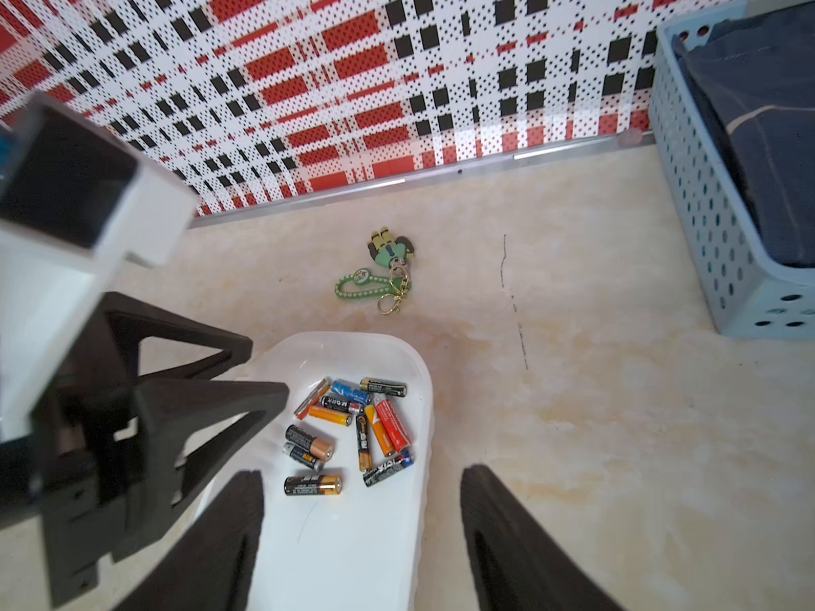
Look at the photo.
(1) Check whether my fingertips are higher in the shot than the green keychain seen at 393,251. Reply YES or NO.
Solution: NO
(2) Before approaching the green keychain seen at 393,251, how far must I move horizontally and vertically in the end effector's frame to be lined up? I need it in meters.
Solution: right: 0.038 meters, down: 0.043 meters
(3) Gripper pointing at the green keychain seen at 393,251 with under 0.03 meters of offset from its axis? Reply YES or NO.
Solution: NO
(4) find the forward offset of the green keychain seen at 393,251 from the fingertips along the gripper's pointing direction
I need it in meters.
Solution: about 0.315 meters
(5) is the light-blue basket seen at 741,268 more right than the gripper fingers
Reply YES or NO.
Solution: YES
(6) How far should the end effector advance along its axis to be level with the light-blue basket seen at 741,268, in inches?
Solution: about 5.6 inches
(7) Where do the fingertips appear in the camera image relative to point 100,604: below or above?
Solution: above
